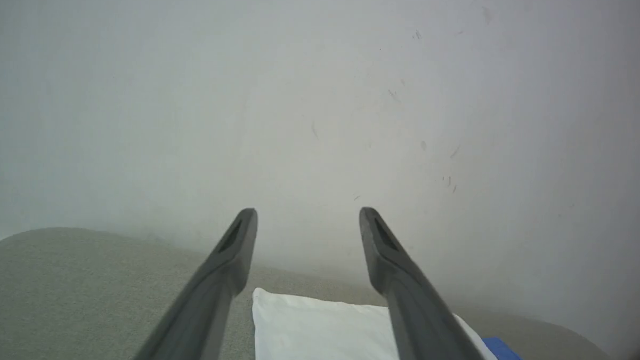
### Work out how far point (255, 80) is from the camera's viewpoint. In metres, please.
It's roughly 0.446 m from the lens.

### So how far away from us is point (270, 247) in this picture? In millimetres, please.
I'd estimate 553 mm.

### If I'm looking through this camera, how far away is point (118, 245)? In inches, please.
Around 15.9 in.

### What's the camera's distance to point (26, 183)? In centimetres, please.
51.6 cm.

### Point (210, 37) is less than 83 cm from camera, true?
Yes.

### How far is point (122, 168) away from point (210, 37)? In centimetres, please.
30.3 cm or so.

